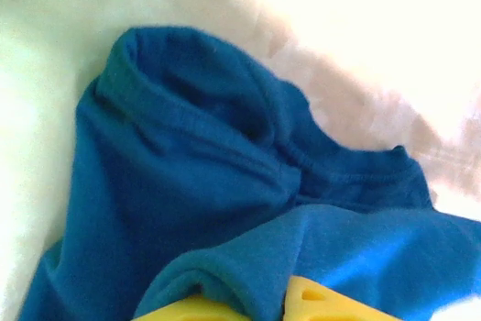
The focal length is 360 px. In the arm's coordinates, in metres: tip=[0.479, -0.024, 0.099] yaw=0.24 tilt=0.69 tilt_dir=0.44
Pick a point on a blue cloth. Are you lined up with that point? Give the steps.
Blue cloth: at (207, 165)
Going straight down, the gripper lands at: (162, 207)
Gap right in the image ≈ 0.020 m
Gap up in the image ≈ 0.015 m
Image right, in the arm's axes = (cos(yaw), sin(yaw)) = (cos(0.24), sin(0.24)) = (0.971, 0.238)
Image up, in the arm's axes = (-sin(yaw), cos(yaw)) = (-0.238, 0.971)
Move = gap right × image right + gap up × image up = 0.020 × (0.971, 0.238) + 0.015 × (-0.238, 0.971) = (0.016, 0.019) m
New position = tip + move = (0.479, -0.024) + (0.016, 0.019) = (0.495, -0.005) m
Length of the move = √(0.016² + 0.019²) = 0.025 m
Lined up (within 0.02 m)? 0.025 ≥ 0.02, so no
